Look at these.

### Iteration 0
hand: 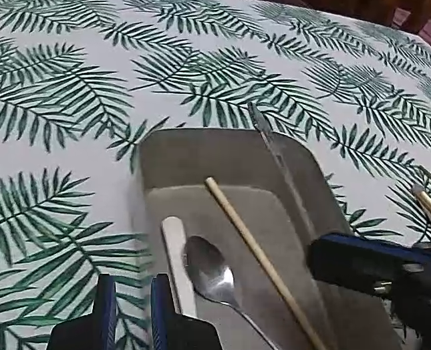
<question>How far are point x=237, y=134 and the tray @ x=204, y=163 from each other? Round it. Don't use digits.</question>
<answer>three centimetres</answer>
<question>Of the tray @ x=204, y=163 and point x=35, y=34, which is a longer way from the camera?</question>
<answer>point x=35, y=34</answer>
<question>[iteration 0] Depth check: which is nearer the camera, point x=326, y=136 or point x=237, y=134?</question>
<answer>point x=237, y=134</answer>
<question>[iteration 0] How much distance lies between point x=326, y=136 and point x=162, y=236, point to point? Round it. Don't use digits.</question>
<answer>twenty-two centimetres</answer>

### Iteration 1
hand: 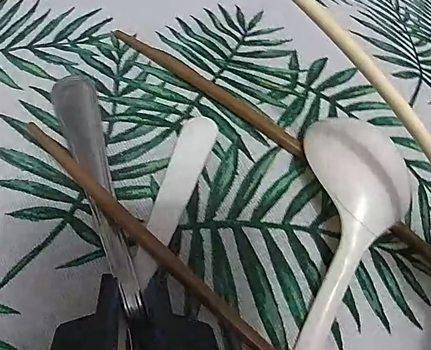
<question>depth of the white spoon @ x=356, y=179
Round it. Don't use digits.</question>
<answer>fifteen centimetres</answer>
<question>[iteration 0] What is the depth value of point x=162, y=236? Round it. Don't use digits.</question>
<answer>twenty-six centimetres</answer>
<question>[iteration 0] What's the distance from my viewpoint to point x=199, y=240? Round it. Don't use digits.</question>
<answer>twenty-seven centimetres</answer>

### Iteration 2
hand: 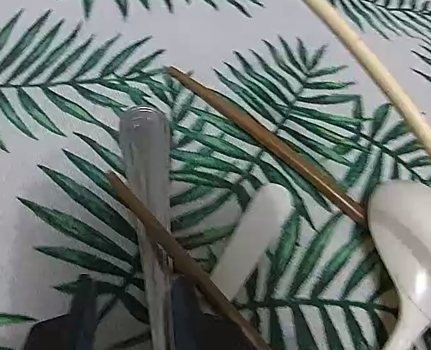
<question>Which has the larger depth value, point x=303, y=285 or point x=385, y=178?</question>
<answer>point x=385, y=178</answer>
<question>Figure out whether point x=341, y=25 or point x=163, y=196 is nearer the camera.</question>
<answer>point x=341, y=25</answer>
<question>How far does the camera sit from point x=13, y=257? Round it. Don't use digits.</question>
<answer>thirteen centimetres</answer>
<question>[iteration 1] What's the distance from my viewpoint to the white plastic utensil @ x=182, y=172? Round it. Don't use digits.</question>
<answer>fifteen centimetres</answer>
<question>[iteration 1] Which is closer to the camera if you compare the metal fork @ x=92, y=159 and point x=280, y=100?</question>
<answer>the metal fork @ x=92, y=159</answer>
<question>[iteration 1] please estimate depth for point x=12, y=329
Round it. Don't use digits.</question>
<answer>twelve centimetres</answer>
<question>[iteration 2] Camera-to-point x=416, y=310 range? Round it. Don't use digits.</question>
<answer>thirteen centimetres</answer>
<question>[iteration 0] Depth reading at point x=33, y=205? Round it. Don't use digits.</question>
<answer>twenty-six centimetres</answer>
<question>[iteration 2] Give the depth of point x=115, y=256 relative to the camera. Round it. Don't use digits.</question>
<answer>fourteen centimetres</answer>
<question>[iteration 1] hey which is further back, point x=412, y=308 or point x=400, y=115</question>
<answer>point x=412, y=308</answer>
